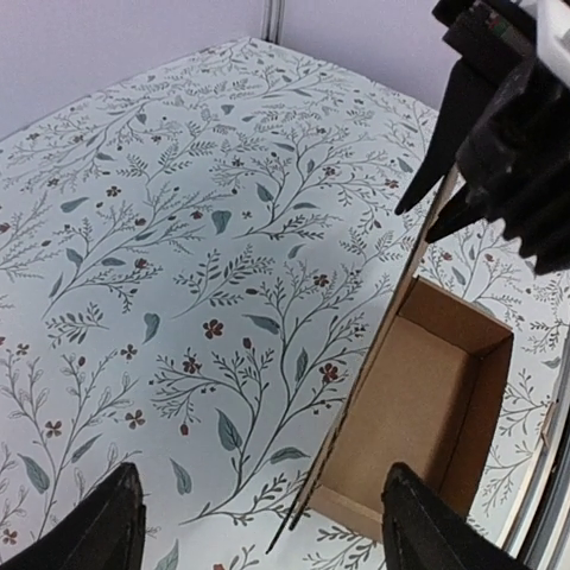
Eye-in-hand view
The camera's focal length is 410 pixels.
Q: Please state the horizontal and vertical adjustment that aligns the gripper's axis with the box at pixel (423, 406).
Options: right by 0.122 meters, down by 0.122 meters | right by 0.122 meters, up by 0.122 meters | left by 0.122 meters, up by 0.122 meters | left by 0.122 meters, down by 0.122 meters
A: right by 0.122 meters, down by 0.122 meters
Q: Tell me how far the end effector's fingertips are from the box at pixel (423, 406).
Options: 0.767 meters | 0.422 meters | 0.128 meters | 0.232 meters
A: 0.232 meters
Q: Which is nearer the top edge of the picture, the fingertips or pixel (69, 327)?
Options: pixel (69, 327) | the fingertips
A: pixel (69, 327)
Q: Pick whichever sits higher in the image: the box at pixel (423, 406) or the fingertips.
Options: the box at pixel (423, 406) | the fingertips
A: the box at pixel (423, 406)
